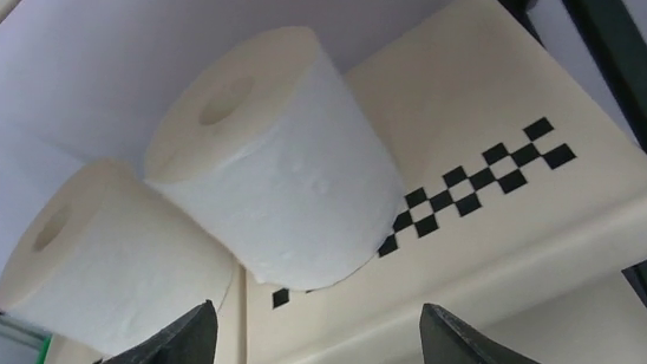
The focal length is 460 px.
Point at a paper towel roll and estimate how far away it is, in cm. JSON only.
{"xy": [268, 150], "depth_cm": 20.1}
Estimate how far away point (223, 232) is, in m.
0.237
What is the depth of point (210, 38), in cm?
39.7
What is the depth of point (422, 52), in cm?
33.7
